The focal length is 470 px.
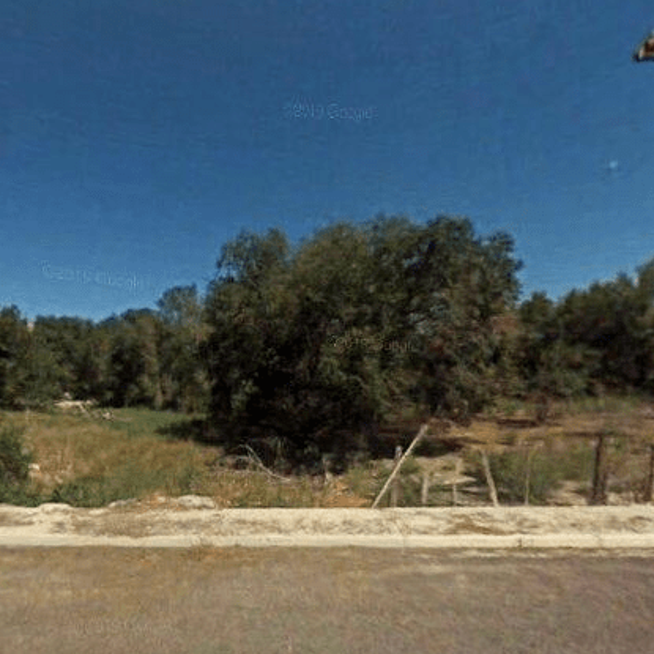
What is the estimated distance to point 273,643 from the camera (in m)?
3.06

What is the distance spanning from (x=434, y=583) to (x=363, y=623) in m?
1.06

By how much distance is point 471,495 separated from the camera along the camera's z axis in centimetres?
1103

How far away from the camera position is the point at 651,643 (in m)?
3.35

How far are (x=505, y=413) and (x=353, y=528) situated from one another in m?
27.6

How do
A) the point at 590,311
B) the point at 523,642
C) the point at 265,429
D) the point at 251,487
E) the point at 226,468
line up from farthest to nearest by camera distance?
the point at 590,311 > the point at 265,429 > the point at 226,468 > the point at 251,487 > the point at 523,642

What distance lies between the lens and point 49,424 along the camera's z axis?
95.7ft

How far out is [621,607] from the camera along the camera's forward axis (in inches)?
154

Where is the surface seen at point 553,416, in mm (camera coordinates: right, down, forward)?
(14470, 6044, 31585)

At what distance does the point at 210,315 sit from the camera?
77.7 feet

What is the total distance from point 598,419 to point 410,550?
29.1 m

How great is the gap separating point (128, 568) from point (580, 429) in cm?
2647

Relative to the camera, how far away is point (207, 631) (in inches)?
125

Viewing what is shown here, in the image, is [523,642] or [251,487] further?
[251,487]

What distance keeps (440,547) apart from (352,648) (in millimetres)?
2352

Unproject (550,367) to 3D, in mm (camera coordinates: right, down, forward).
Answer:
(15846, 3233, 35556)

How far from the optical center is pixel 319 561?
4601 mm

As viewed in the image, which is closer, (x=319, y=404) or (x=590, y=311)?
(x=319, y=404)

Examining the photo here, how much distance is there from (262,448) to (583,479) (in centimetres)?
1088

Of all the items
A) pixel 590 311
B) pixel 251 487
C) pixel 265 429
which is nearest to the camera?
pixel 251 487

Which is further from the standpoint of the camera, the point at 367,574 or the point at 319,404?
the point at 319,404

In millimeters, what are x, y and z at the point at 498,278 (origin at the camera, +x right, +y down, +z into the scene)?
(6723, -1785, 20015)

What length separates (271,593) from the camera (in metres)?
3.84
